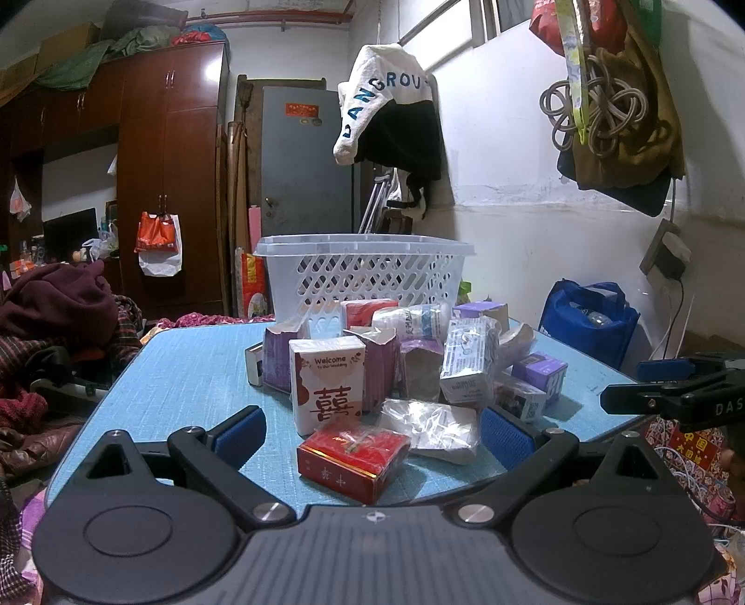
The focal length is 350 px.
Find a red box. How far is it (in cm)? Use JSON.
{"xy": [348, 456], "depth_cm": 19.9}
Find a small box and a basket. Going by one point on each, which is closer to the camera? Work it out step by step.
Small box: pixel (539, 370), depth ~ 28.5 cm
Basket: pixel (314, 272), depth ~ 39.3 cm
Compare the depths: 28.5 < 39.3
Closer to the camera: small box
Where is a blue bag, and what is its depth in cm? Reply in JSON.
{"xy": [565, 320], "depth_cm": 72.6}
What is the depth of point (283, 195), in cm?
258.2
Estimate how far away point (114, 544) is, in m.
0.040
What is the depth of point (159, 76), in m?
1.640
